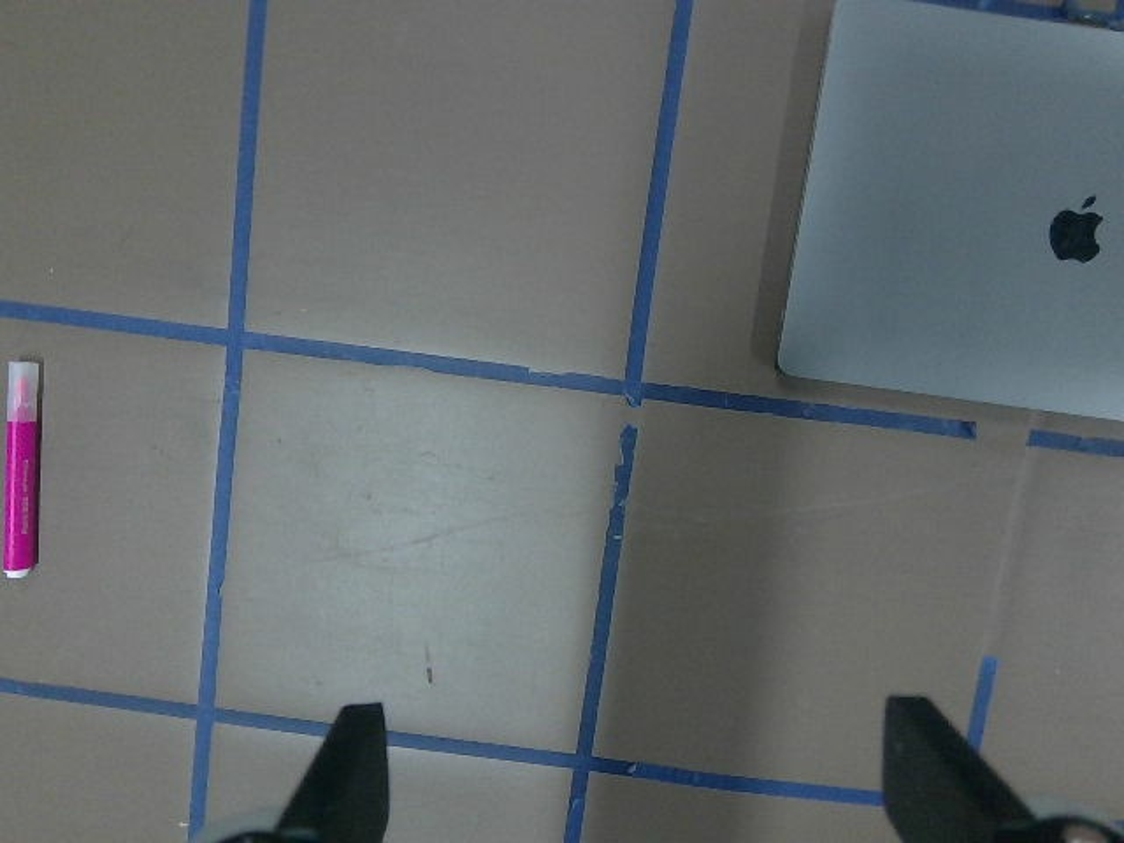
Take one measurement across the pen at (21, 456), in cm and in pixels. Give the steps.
Actual span ≈ 13.2 cm
Endpoints: (19, 577), (24, 362)
Span in the image = √((24 − 19)² + (577 − 362)²) = 215 px
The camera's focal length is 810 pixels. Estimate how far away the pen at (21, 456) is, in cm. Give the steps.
Depth = focal length × actual span ÷ span in the image = 810 × 13.2 ÷ 215 = 49.7 cm
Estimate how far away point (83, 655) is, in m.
0.517
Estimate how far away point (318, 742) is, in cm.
52.1
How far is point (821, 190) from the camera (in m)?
0.465
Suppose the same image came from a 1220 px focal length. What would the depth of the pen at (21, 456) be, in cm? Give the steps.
Depth = focal length × actual span ÷ span in the image = 1220 × 13.2 ÷ 215 = 74.9 cm
